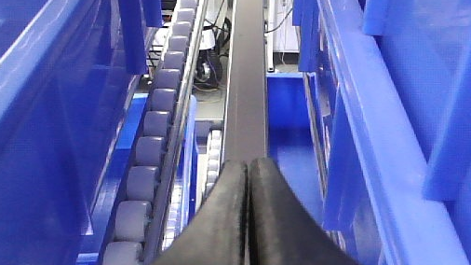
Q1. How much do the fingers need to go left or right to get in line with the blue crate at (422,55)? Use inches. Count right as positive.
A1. 2.6

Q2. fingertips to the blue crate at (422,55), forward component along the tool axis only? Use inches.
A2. 2.5

